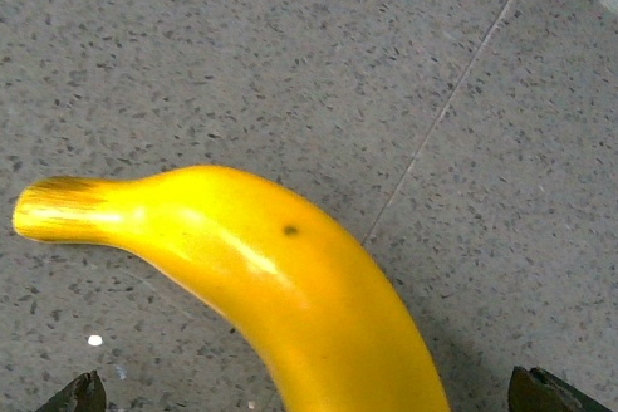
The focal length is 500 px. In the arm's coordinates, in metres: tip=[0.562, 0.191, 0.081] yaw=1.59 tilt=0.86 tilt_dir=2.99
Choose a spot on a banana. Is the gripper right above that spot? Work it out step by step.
Banana: at (349, 339)
Going straight down, the gripper lands at: (274, 387)
Offset right in the image ≈ 0.015 m
Offset up in the image ≈ 0.010 m
Image right, in the arm's axes = (cos(yaw), sin(yaw)) = (cos(1.59), sin(1.59)) = (-0.019, 1.000)
Image up, in the arm's axes = (-sin(yaw), cos(yaw)) = (-1.000, -0.019)
Move = offset right * image right + offset up * image up = 0.015 * (-0.019, 1.000) + 0.010 * (-1.000, -0.019) = (-0.010, 0.015) m
Target = tip + move = (0.562, 0.191) + (-0.010, 0.015) = (0.552, 0.206) m
Distance to move = sqrt((-0.010)^2 + 0.015^2) = 0.018 m
Lined up (within 0.02 m)? 0.018 < 0.02, so yes
